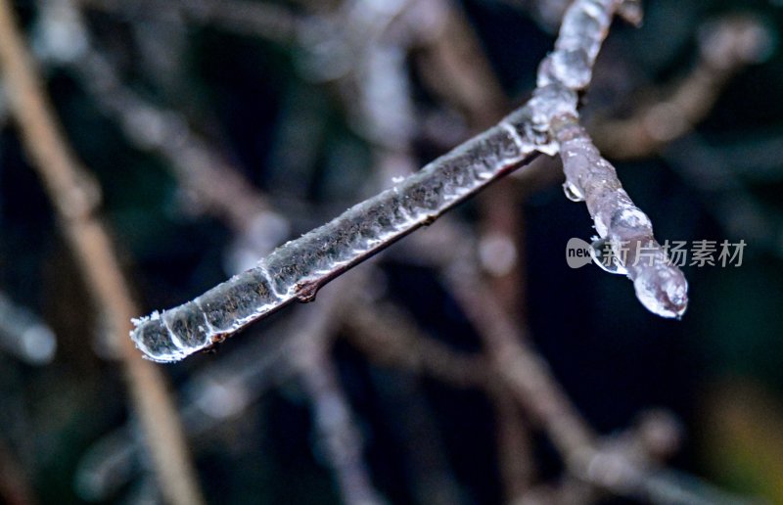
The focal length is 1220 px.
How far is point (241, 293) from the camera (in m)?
0.219
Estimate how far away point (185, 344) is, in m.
0.222
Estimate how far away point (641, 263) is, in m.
0.207
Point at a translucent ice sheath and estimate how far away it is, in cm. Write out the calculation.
Pixel: (350, 236)
Edge pixels: (147, 353), (574, 103)
Apparent size = sqrt((574 - 147)^2 + (353 - 103)^2) = 495 px
Physical size ≈ 9.0 cm
Distance = focal length * physical size / apparent size = 1220 * 9.0 / 495 = 22.2 cm
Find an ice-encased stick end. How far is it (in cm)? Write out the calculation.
Pixel: (156, 340)
Edge pixels: (134, 320), (178, 360)
Apparent size = sqrt((178 - 134)^2 + (360 - 320)^2) = 59 px
Physical size ≈ 1.1 cm
Distance = focal length * physical size / apparent size = 1220 * 1.1 / 59 = 22.7 cm
